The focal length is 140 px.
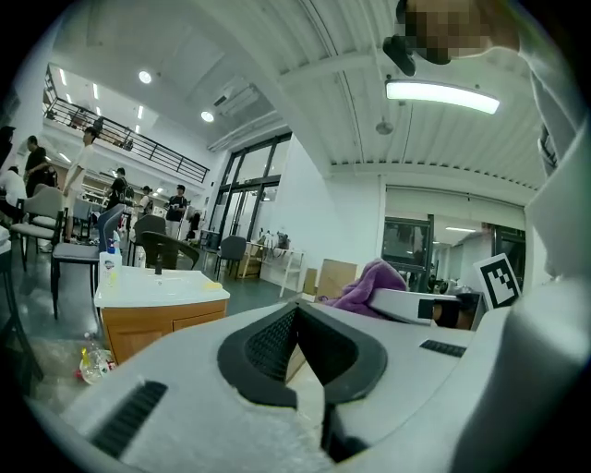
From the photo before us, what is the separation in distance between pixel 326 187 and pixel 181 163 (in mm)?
5966

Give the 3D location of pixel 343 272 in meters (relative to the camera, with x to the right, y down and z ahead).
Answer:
(0.855, 0.697, 2.337)

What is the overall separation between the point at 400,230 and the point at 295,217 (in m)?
2.144

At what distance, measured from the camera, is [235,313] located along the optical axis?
126.4 centimetres

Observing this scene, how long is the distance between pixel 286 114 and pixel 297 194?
1.809 metres

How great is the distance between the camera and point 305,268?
2.663 meters

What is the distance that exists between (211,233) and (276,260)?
3.281 metres

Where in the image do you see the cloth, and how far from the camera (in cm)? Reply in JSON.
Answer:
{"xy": [368, 285], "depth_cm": 14.3}

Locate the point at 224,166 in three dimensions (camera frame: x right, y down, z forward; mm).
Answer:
(-3010, -2891, 5314)

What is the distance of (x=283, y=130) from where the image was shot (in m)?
4.088

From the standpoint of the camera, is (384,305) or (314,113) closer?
(384,305)

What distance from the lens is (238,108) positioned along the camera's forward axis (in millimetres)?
3697

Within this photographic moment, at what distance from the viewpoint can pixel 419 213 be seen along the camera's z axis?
6.822ft

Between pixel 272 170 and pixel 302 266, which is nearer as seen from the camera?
pixel 302 266

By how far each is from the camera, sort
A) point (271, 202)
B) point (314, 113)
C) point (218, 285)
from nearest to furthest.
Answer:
point (218, 285) < point (314, 113) < point (271, 202)

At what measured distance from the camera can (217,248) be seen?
4.577 metres

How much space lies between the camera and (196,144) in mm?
4779

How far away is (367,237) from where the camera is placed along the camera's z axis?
7.482 ft
